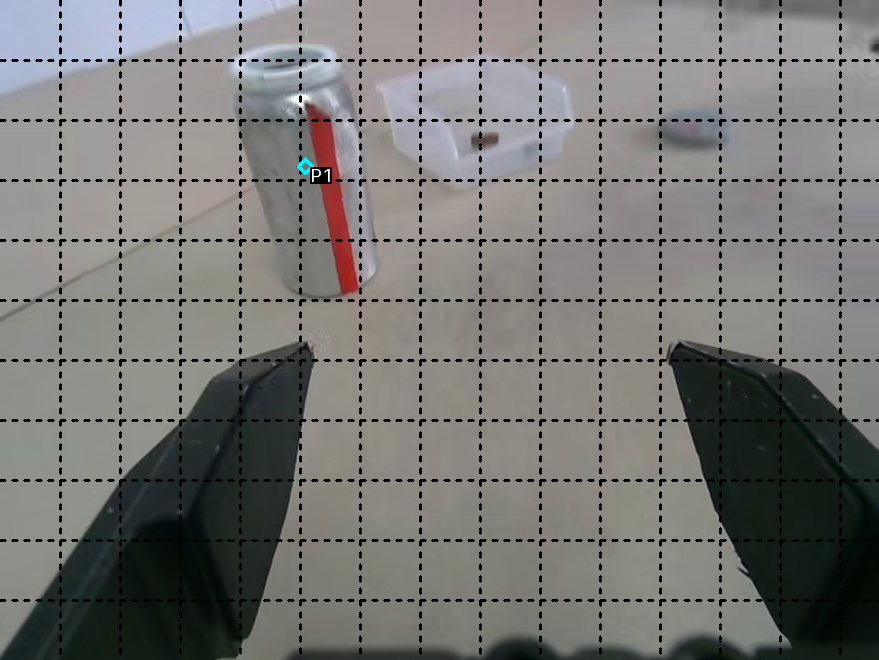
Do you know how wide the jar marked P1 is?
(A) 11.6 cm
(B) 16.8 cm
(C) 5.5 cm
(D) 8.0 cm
(C)
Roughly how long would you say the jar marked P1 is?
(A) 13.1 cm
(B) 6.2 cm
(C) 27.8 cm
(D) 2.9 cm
(A)
